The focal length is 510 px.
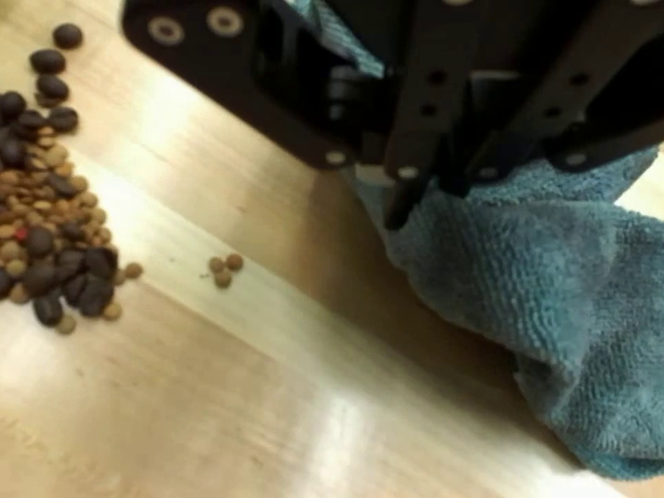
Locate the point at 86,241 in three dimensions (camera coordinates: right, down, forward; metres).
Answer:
(-0.091, -0.003, 0.185)

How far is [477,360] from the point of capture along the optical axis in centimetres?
22.4

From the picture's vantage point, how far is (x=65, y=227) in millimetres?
182

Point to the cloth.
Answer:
[626, 312]

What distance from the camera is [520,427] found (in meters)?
0.221

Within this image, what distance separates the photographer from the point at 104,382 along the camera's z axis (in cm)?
17.6

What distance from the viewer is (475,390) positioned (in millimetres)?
220

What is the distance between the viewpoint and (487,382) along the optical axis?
0.223 metres

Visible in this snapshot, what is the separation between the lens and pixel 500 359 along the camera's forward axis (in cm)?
22.7

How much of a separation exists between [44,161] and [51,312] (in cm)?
5.9

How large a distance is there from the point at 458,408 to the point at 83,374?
0.484 ft

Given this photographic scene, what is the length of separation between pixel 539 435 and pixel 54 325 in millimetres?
200

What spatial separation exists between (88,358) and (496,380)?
6.53 inches

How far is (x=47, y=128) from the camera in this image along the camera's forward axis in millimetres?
193

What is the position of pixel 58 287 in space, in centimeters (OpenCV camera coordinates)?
(-9.8, 1.4, 17.8)
